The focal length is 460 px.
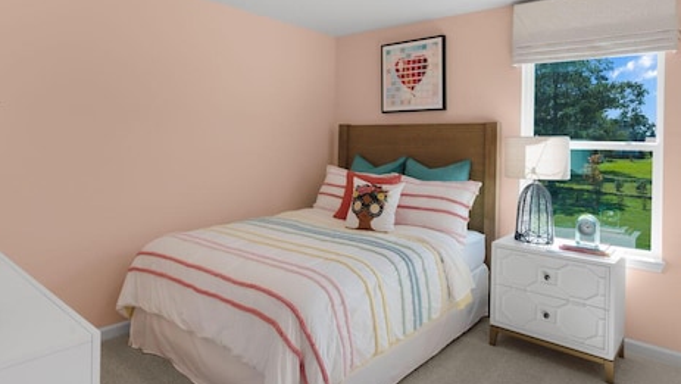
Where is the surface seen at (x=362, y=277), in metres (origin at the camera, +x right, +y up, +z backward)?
(0.11, -0.42, -2.23)

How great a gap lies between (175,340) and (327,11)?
264cm

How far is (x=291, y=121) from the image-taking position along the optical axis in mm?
4174

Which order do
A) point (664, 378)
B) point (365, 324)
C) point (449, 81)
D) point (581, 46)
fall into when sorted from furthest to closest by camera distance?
point (449, 81) > point (581, 46) > point (664, 378) > point (365, 324)

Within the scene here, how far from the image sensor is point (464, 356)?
284 centimetres

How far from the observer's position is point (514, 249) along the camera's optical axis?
288 cm

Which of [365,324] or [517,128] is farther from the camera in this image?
[517,128]

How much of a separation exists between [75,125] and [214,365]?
1.70m

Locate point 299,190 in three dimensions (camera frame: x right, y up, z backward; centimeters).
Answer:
(-38, 1, -430)

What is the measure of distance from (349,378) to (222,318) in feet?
2.16

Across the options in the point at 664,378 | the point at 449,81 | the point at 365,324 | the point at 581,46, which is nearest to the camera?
the point at 365,324

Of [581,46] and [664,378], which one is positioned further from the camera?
[581,46]

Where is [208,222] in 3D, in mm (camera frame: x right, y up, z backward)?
(-1019, -243, -3596)

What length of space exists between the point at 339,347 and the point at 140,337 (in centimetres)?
154

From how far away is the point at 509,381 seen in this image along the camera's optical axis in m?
2.54

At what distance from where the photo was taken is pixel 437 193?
328cm

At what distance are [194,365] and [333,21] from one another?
291cm

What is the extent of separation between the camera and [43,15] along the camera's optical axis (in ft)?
8.91

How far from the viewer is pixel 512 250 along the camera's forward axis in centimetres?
288

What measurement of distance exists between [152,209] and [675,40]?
3.47 metres

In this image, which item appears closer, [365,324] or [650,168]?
[365,324]

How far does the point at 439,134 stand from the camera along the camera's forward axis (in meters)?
3.76

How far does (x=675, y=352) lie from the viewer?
2.77 metres
